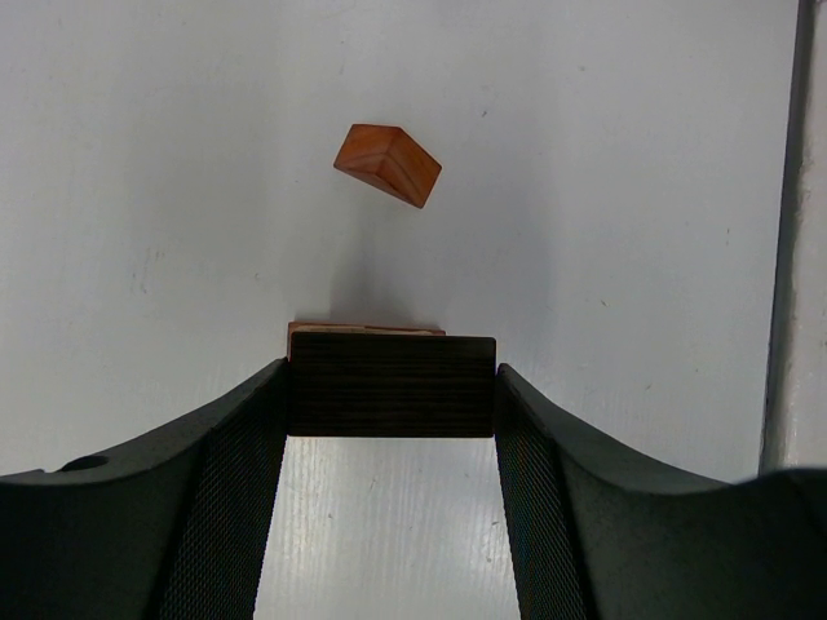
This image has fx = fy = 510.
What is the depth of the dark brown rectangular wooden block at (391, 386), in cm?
14.6
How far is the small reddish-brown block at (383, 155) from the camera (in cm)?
30.0
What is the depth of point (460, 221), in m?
0.306
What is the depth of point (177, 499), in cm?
7.9
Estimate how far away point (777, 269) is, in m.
0.317
